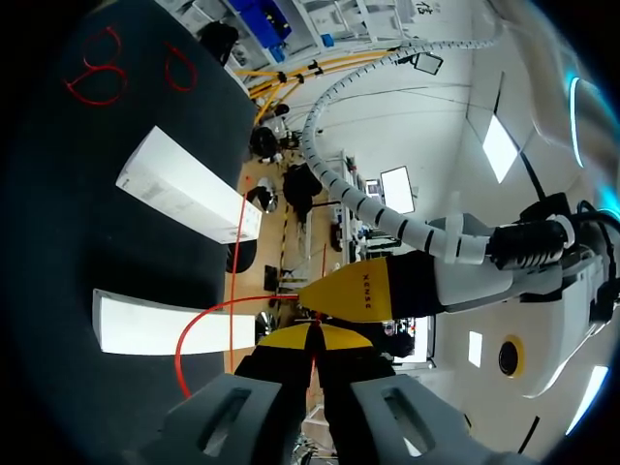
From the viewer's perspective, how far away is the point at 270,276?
75.36 inches

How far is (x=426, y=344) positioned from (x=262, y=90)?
9.785 feet

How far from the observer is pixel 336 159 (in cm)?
224.7

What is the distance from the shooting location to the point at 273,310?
1.891 metres

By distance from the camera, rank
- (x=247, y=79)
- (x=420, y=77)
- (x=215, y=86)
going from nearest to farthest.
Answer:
(x=215, y=86) < (x=247, y=79) < (x=420, y=77)

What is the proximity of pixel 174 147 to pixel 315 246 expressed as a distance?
2.944m

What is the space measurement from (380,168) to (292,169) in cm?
221.3

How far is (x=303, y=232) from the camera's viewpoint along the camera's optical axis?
107.27 inches

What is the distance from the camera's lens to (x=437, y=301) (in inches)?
2.60

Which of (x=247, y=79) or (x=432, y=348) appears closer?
(x=247, y=79)

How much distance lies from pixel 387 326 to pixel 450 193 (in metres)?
3.189

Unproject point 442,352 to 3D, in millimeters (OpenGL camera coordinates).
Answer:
(3219, -2916, -3829)

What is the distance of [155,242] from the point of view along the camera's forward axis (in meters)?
0.277

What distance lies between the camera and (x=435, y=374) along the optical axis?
305.7 cm

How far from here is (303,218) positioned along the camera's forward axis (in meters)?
2.767

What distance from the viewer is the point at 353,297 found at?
3.24 inches

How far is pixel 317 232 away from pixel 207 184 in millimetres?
2996

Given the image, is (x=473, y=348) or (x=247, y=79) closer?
(x=247, y=79)

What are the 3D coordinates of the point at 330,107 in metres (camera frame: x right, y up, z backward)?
(0.196, 1.637, -2.195)

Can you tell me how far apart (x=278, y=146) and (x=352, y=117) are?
3.530 feet

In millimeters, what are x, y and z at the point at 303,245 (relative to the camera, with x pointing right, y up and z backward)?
(-152, -111, -2682)

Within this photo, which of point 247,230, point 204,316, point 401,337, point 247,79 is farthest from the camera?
point 247,79

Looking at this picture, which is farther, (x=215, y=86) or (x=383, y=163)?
(x=383, y=163)
